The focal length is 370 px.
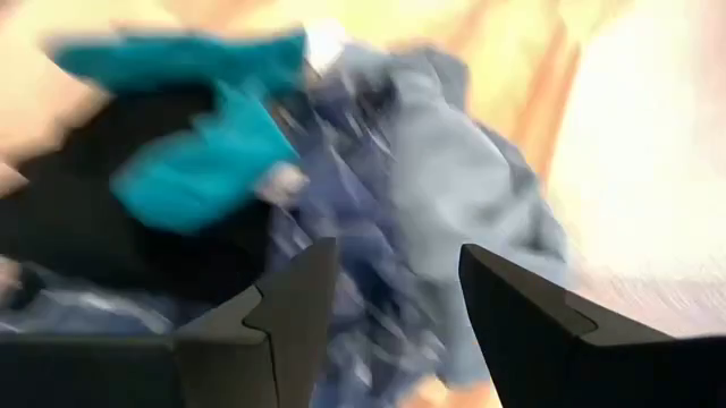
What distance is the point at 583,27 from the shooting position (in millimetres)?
459

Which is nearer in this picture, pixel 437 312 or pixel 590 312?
pixel 590 312

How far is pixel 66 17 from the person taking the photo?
275mm

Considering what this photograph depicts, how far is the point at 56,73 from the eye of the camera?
0.873 feet

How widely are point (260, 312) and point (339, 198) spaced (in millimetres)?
154

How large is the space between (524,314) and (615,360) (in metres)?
0.023

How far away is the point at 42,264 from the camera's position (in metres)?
0.183

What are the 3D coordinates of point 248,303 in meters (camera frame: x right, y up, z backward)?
(-0.021, -0.019, -0.068)

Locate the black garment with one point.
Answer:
(102, 227)

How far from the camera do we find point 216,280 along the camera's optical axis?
206mm

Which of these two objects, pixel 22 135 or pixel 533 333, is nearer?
pixel 533 333

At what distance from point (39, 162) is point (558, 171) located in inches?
17.98

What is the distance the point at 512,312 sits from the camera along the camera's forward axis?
0.078 metres

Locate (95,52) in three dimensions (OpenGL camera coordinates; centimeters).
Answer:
(-15.3, 8.7, -20.9)

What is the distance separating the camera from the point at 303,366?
0.079 metres

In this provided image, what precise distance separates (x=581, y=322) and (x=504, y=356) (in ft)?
0.084

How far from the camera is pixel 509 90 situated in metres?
0.401

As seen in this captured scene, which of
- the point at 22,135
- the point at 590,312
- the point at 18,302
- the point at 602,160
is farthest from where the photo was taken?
the point at 602,160
